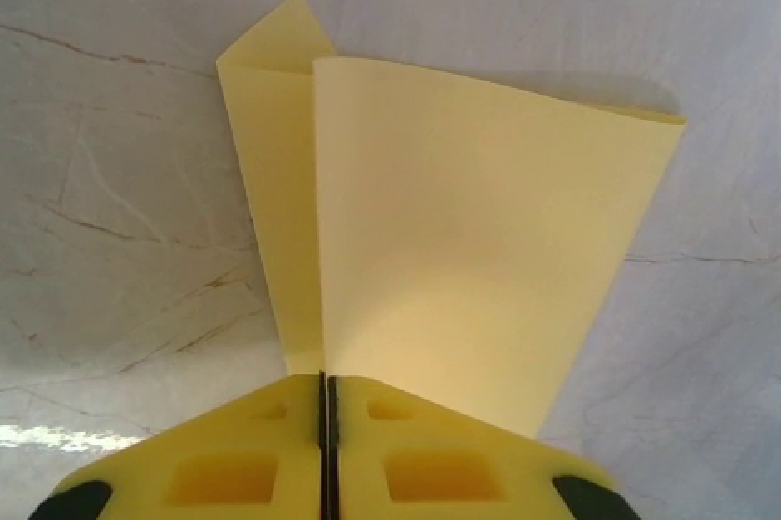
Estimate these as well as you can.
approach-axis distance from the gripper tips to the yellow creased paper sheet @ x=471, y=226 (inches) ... 1.0
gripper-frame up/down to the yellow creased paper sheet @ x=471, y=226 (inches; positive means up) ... 0.6
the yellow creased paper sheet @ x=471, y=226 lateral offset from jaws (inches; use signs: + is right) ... 0.9
